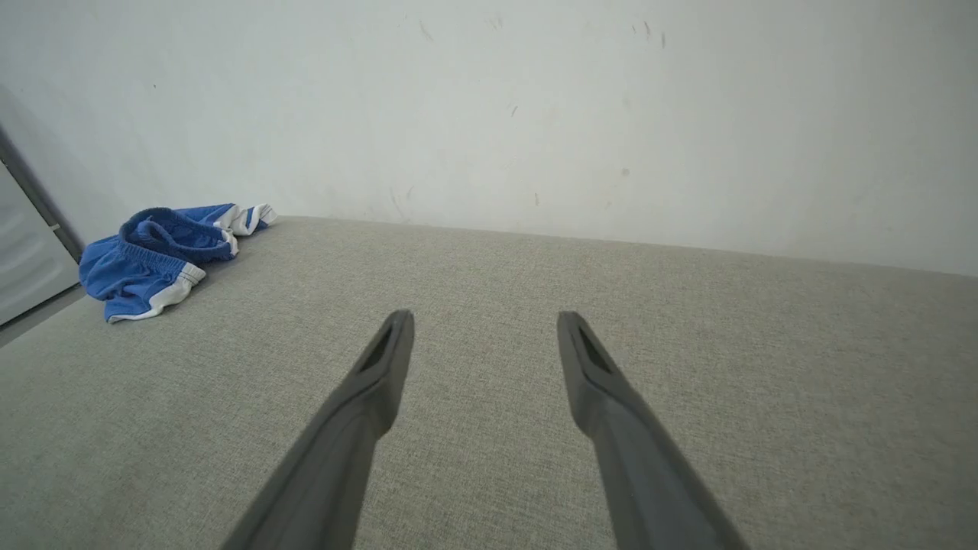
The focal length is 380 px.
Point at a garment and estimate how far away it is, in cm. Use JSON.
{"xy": [140, 272], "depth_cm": 38.2}
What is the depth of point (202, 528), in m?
0.202
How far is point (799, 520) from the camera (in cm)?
17.2
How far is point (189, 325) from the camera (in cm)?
34.7
